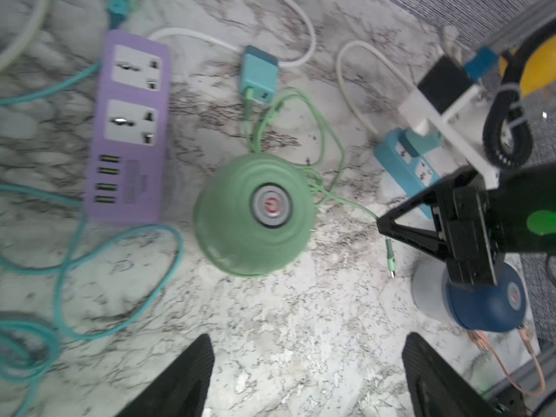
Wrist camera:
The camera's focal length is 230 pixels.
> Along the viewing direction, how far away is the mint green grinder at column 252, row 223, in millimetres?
approximately 142 millimetres
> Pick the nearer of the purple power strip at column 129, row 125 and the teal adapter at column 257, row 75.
the purple power strip
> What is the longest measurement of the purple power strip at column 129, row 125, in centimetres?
approximately 15.3 centimetres
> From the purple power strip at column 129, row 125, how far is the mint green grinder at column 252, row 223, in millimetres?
approximately 141 millimetres
